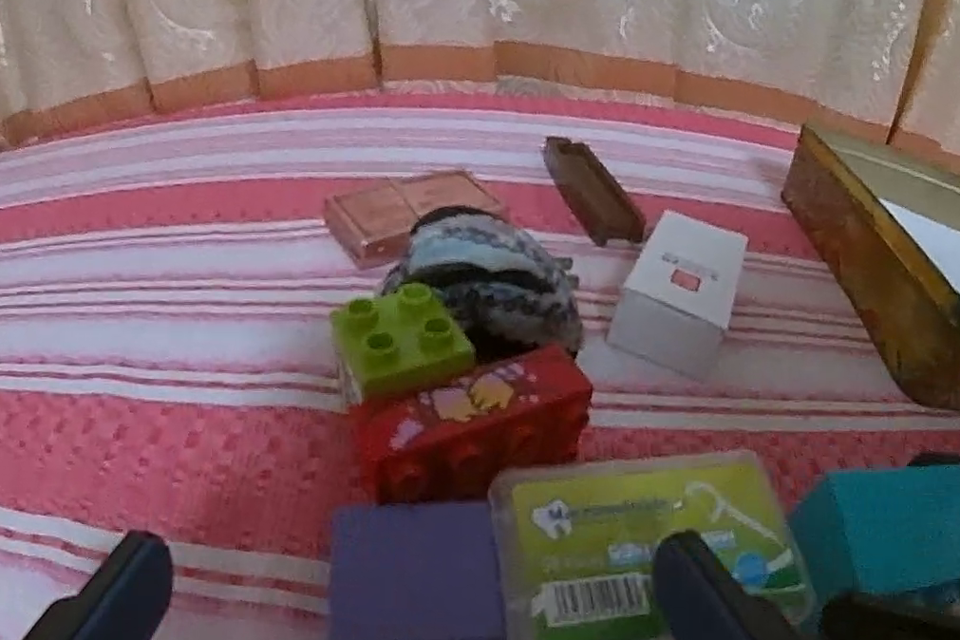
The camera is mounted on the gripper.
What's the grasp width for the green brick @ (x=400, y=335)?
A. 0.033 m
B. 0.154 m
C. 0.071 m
A

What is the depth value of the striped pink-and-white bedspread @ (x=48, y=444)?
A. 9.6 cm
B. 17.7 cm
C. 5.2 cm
B

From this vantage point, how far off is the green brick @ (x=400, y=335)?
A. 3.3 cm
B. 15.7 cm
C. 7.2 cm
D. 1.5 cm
B

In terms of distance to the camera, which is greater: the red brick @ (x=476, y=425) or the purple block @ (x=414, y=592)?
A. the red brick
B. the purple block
A

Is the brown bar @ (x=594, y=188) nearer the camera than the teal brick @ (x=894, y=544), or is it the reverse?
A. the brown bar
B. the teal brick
B

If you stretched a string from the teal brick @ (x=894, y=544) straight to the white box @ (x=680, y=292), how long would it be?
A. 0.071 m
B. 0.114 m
B

